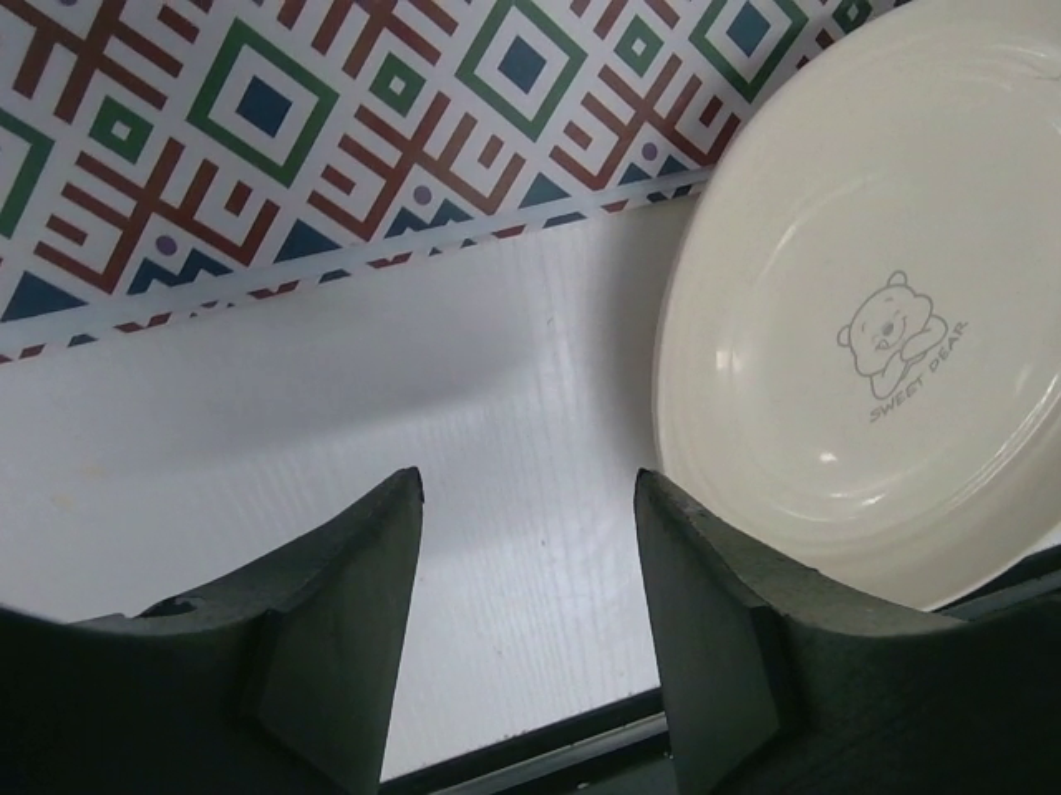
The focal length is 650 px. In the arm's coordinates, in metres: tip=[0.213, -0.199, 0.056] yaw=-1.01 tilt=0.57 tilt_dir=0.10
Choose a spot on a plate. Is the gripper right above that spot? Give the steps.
Plate: at (881, 298)
Spot straight below the gripper: (485, 409)
Error right in the picture: about 0.133 m
Error up in the picture: about 0.025 m
Picture right, in the arm's axes = (cos(yaw), sin(yaw)) = (cos(-1.01), sin(-1.01)) = (0.532, -0.847)
Picture up, in the arm's axes = (-sin(yaw), cos(yaw)) = (0.847, 0.532)
Move = error right * picture right + error up * picture up = 0.133 * (0.532, -0.847) + 0.025 * (0.847, 0.532) = (0.092, -0.099) m
Goal = tip + move = (0.213, -0.199) + (0.092, -0.099) = (0.305, -0.298) m
Distance to move = sqrt(0.092^2 + (-0.099)^2) = 0.135 m
Lined up (within 0.02 m)? 0.135 >= 0.02, so no
